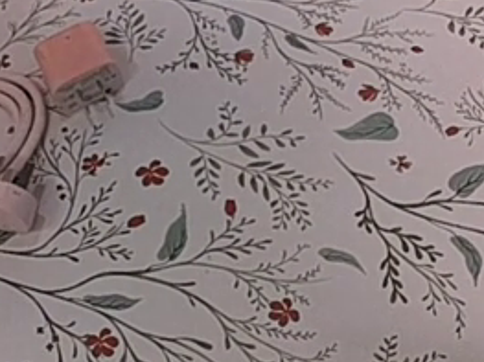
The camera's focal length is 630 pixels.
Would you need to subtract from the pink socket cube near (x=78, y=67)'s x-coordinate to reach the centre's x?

No.

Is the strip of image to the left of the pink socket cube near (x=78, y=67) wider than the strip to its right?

No.

